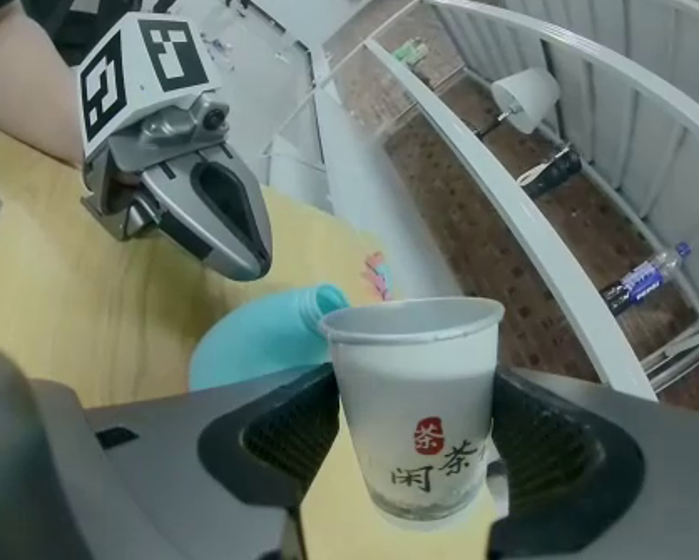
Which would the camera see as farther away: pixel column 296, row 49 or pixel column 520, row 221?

pixel column 296, row 49

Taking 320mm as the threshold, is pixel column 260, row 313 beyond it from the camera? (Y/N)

N.

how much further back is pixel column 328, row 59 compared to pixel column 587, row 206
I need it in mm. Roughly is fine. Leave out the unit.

2622

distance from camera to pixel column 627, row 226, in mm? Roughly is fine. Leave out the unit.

577

